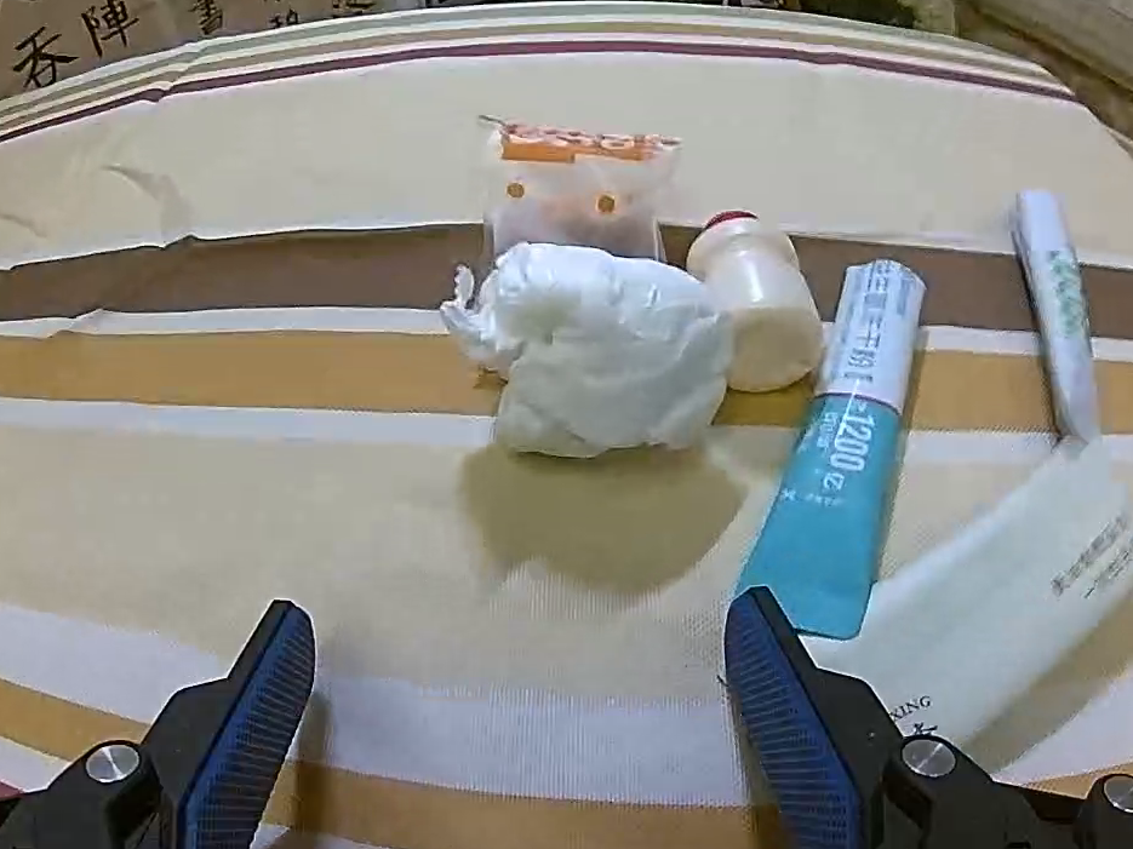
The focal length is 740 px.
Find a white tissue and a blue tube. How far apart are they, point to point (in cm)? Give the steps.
White tissue: pixel (612, 351), depth: about 12.0 cm
Blue tube: pixel (820, 538), depth: about 12.4 cm
Offset in the image plane: about 5.0 cm
Depth offset = 12.4 - 12.0 = 0.4 cm
Distance = sqrt(offset in the image plane^2 + depth offset^2) = sqrt(5.0^2 + 0.4^2) = 5.0 cm
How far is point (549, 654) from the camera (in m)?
0.122
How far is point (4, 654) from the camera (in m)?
0.126
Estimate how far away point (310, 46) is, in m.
0.297
